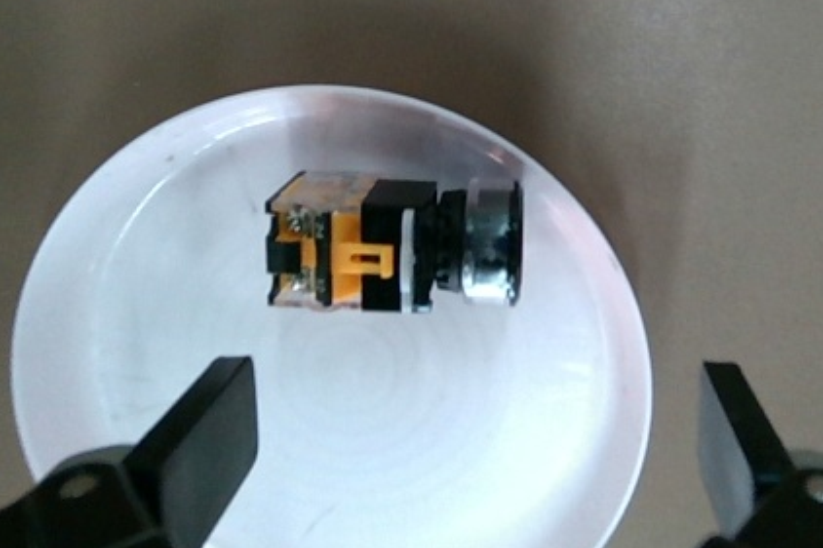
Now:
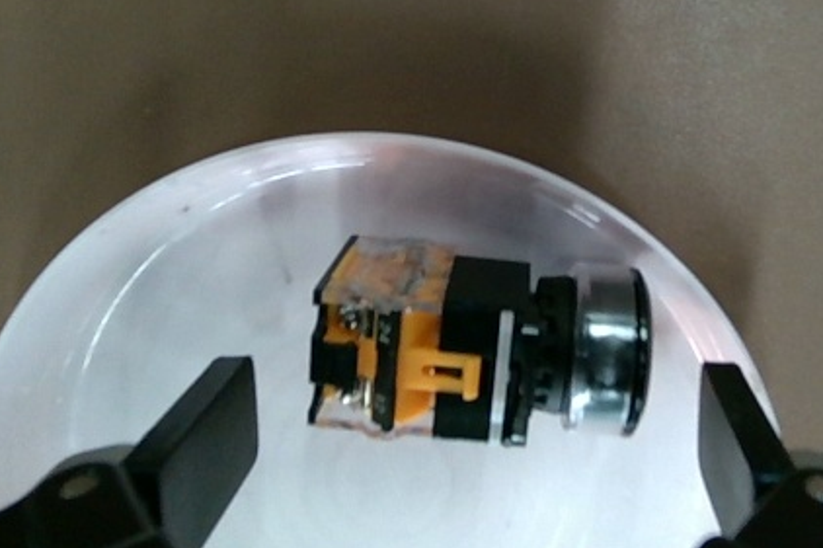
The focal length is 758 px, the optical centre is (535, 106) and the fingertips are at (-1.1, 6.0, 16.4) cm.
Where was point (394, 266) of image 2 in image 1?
[330, 187]
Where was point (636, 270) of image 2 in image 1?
[518, 184]
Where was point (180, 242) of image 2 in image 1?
[168, 184]
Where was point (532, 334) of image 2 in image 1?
[429, 226]
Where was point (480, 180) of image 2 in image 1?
[397, 120]
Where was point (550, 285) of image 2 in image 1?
[450, 196]
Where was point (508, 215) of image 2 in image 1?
[421, 148]
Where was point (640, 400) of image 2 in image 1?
[516, 275]
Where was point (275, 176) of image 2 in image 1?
[238, 127]
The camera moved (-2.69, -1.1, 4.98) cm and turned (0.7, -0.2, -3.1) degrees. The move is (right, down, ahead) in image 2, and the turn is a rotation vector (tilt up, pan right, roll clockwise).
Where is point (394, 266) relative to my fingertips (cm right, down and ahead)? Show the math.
Match in image 1: (330, 187)
Lens distortion: small
Corrected for the turn = (330, 187) rotated by (-0.7, 0.2, 3.1) degrees = (328, 185)
Shift in y = 185 - 266 = -81 px
Pixels from centre = 185 - 106 = 79 px
Depth = (focal length · move down - pixels from centre · move ahead) / shift = (758 · (-1.1) - 79 · 4.98) / (-81) = (-833.8 - 393.42) / (-81) = -1227.22 / (-81) = 15.2 cm
Right of the camera = (x - centre x) · depth / focal length = (394 - 535) · 15.2 / 758 = -2.8 cm
Down from the camera = (y - centre y) · depth / focal length = (266 - 106) · 15.2 / 758 = 3.2 cm
Offset = (right, down, depth) - fingertips = (-2.8, 3.2, 15.2) - (-1.1, 6.0, 16.4) = (-1.7, -2.8, -1.2) cm
Would closing now pinch that exact spot? no
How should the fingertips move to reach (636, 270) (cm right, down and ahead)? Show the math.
Match in image 1: (518, 184)
Lens distortion: small
Corrected for the turn = (518, 184) rotated by (-0.7, 0.2, 3.1) degrees = (516, 192)
Shift in x = 516 - 636 = -120 px
Pixels from centre = 516 - 535 = -19 px
Depth = (focal length · move right - pixels from centre · move ahead) / shift = (758 · (-2.69) - (-19) · 4.98) / (-120) = (-2039.02 - (-94.62)) / (-120) = -1944.4 / (-120) = 16.2 cm
Right of the camera = (x - centre x) · depth / focal length = (636 - 535) · 16.2 / 758 = 2.2 cm
Down from the camera = (y - centre y) · depth / focal length = (270 - 106) · 16.2 / 758 = 3.5 cm
Offset = (right, down, depth) - fingertips = (2.2, 3.5, 16.2) - (-1.1, 6.0, 16.4) = (3.3, -2.5, -0.2) cm
Would closing now pinch that exact spot? no
